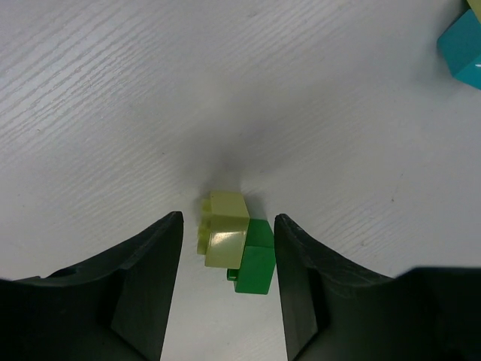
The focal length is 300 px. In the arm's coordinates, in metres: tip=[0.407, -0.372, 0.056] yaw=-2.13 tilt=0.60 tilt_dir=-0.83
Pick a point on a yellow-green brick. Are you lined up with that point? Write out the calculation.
Yellow-green brick: pixel (226, 226)
Where the gripper would land if lowered straight down: (226, 218)
Error right in the image ≈ -0.001 m
Error up in the image ≈ -0.003 m
Image right, in the arm's axes = (cos(yaw), sin(yaw)) = (cos(-2.13), sin(-2.13)) = (-0.531, -0.848)
Image up, in the arm's axes = (-sin(yaw), cos(yaw)) = (0.848, -0.531)
Move = error right * image right + error up * image up = -0.001 * (-0.531, -0.848) + (-0.003) * (0.848, -0.531) = (-0.002, 0.002) m
Target = tip + move = (0.407, -0.372) + (-0.002, 0.002) = (0.405, -0.370) m
Distance to move = sqrt((-0.002)^2 + 0.002^2) = 0.003 m
Lined up (within 0.02 m)? 0.003 < 0.02, so yes
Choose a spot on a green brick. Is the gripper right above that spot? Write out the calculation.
Green brick: pixel (255, 265)
Where the gripper would land if lowered straight down: (226, 218)
Error right in the image ≈ 0.015 m
Error up in the image ≈ -0.026 m
Image right, in the arm's axes = (cos(yaw), sin(yaw)) = (cos(-2.13), sin(-2.13)) = (-0.531, -0.848)
Image up, in the arm's axes = (-sin(yaw), cos(yaw)) = (0.848, -0.531)
Move = error right * image right + error up * image up = 0.015 * (-0.531, -0.848) + (-0.026) * (0.848, -0.531) = (-0.030, 0.001) m
Target = tip + move = (0.407, -0.372) + (-0.030, 0.001) = (0.377, -0.371) m
Distance to move = sqrt((-0.030)^2 + 0.001^2) = 0.030 m
Lined up (within 0.02 m)? 0.030 >= 0.02, so no
